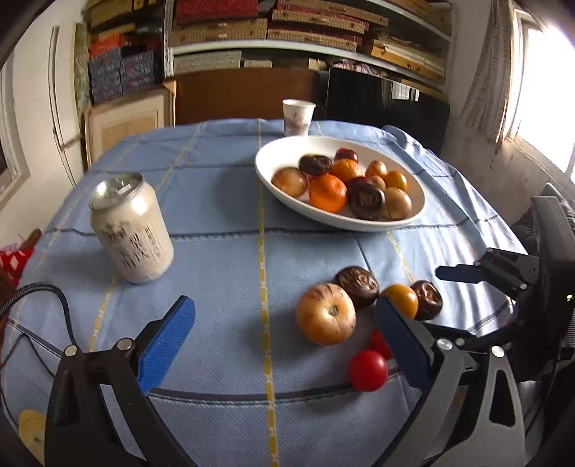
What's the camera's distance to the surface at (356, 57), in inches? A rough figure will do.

38

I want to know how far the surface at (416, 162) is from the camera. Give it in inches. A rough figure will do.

17

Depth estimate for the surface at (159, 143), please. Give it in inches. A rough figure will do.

17

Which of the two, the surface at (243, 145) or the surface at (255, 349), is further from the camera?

surface at (243, 145)

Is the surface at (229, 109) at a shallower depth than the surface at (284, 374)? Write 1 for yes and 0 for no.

0

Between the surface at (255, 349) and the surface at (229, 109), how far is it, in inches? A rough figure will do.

50

